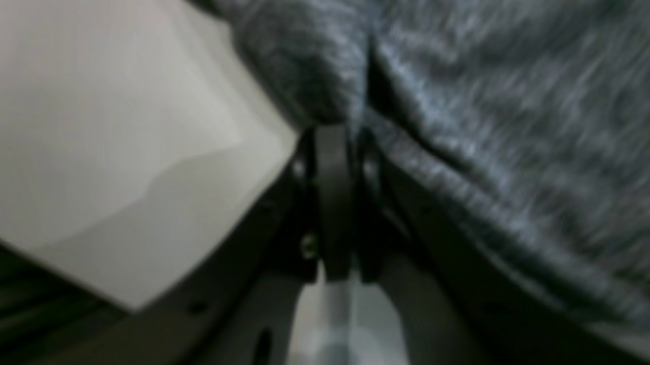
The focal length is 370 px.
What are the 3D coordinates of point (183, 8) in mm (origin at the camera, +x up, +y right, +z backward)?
(61, -49, -131)

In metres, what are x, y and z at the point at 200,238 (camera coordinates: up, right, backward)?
(-0.020, -0.043, -0.130)

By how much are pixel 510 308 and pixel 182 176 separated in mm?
110

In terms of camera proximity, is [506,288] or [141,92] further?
[141,92]

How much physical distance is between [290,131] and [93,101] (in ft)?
0.225

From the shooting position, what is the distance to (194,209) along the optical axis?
130mm

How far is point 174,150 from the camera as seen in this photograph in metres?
0.130

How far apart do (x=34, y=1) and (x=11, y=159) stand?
56 millimetres

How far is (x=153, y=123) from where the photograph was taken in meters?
0.130

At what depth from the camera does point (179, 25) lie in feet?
0.428

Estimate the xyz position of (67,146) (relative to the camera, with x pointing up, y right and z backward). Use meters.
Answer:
(0.013, -0.089, -0.133)

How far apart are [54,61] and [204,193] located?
0.230 feet

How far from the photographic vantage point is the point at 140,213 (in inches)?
5.14

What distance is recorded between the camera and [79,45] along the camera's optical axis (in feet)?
0.434

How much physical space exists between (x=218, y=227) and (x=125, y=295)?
0.041m

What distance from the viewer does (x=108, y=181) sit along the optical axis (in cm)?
13.1

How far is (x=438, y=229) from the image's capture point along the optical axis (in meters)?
0.075

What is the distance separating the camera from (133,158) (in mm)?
131

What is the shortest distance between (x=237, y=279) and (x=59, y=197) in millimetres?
105

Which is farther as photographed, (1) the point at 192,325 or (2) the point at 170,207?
(2) the point at 170,207

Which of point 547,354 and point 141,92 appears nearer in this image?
point 547,354
